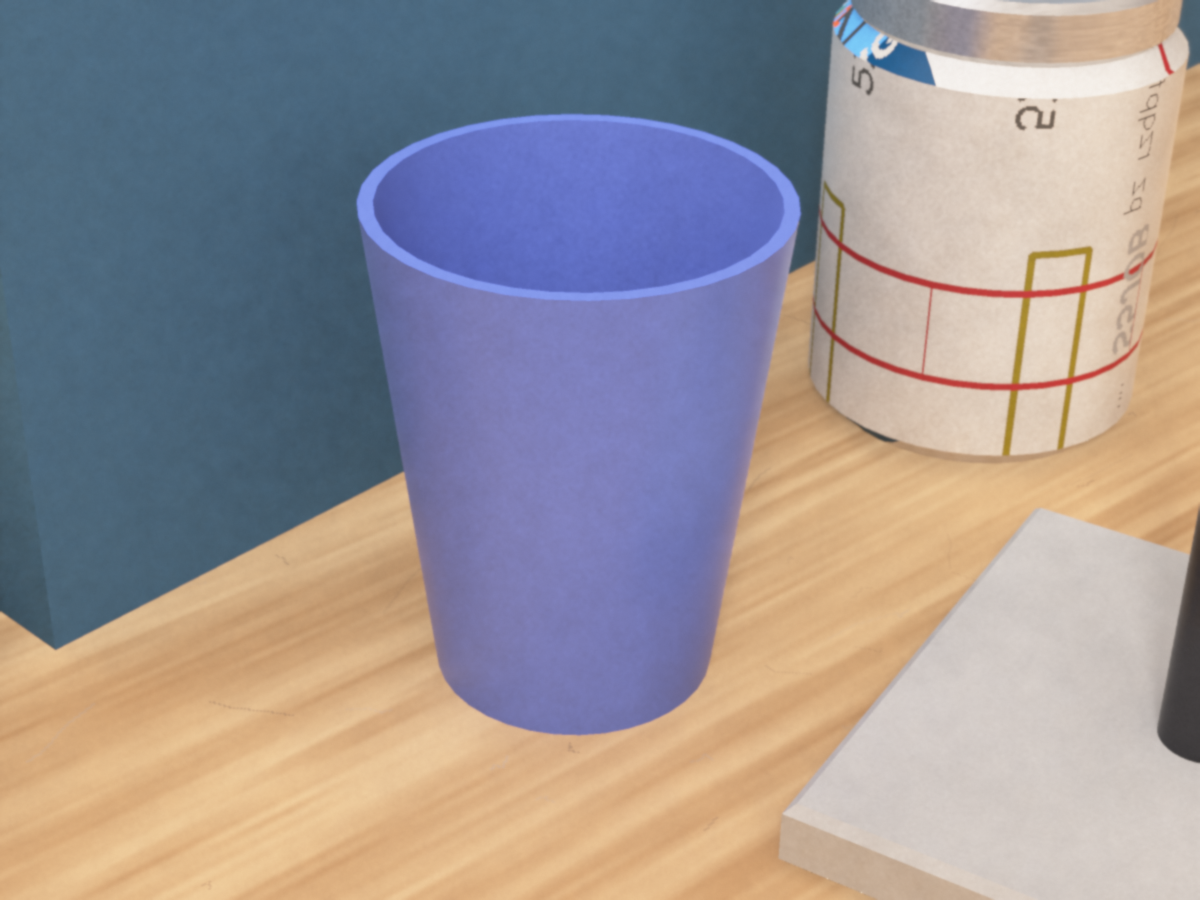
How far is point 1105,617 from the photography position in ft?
1.482

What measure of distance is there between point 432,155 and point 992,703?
0.157 meters

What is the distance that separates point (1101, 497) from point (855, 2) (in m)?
0.133

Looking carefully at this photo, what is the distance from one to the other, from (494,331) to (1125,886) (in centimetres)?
14.9

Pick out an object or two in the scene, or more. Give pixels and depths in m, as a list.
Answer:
- cup (576,398): 0.386 m

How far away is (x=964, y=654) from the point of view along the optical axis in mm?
440

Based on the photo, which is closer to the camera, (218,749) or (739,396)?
(739,396)

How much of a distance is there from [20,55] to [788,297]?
0.874 feet

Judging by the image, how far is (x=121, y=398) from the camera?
449 millimetres

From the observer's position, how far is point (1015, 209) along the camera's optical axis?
1.610 ft

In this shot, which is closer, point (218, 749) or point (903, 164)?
point (218, 749)

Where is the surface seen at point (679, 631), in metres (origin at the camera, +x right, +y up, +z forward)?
(0.016, -0.037, 0.432)

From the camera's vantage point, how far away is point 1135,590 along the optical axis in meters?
0.460

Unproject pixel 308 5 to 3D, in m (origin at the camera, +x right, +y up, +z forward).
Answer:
(-0.061, 0.093, 0.447)

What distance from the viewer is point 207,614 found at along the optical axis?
0.473m

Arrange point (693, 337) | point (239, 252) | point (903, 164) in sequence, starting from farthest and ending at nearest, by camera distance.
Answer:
point (903, 164)
point (239, 252)
point (693, 337)

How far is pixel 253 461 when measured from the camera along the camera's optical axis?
0.485 meters

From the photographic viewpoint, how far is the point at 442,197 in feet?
1.432
